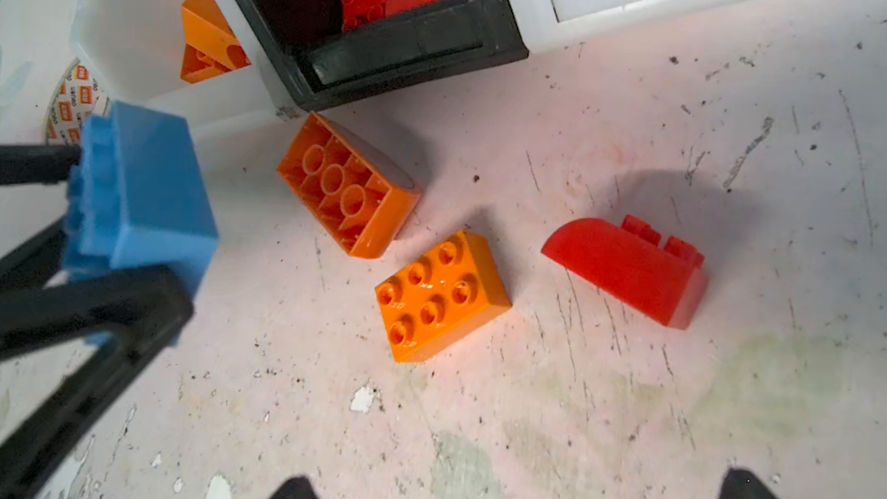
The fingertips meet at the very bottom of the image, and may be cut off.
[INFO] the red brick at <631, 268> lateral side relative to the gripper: Right.
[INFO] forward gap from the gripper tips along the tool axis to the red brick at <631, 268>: 82 mm.
